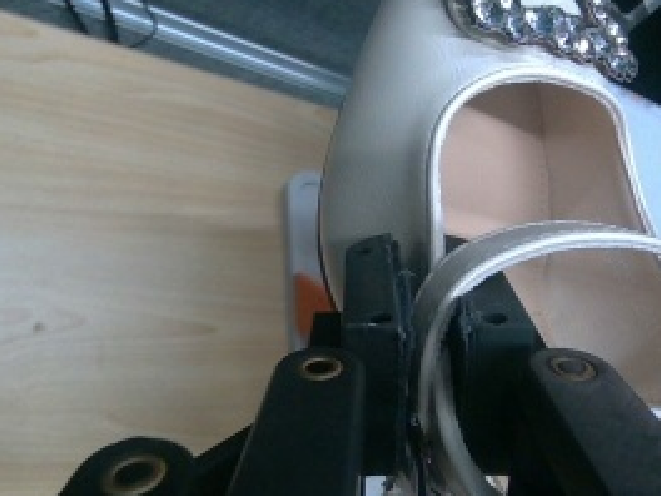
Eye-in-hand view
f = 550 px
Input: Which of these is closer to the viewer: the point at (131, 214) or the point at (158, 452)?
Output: the point at (158, 452)
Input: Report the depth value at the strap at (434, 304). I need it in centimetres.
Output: 9.0cm
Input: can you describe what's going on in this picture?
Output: a black gripper is closed around the strap of a shiny, silvery shoe with a sparkly jeweled decoration. there's a light wood surface on the left, with a white and orange object partly hidden behind the shoe. some dark cables and a metallic strip show near the top left.
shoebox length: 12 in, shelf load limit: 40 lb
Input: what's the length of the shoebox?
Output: the shoebox is 12 in long.
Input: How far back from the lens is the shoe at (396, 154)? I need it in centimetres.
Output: 13.4cm
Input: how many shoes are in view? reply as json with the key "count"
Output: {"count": 1}
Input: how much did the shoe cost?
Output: can't tell from the photo
